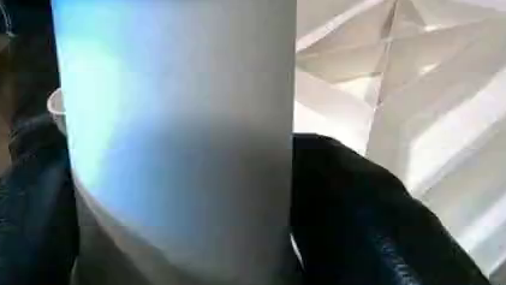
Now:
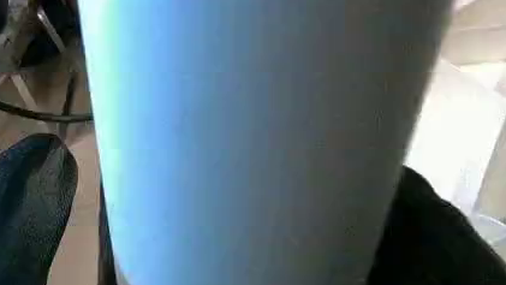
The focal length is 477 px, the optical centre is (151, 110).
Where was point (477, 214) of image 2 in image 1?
hidden
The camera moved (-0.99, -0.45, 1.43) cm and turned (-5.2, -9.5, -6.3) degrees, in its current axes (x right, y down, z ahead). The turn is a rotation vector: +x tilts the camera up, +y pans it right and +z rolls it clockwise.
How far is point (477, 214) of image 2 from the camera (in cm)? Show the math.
Same point in image 1: hidden, so can't triangulate
Depth by eye ≈ 27.3 cm
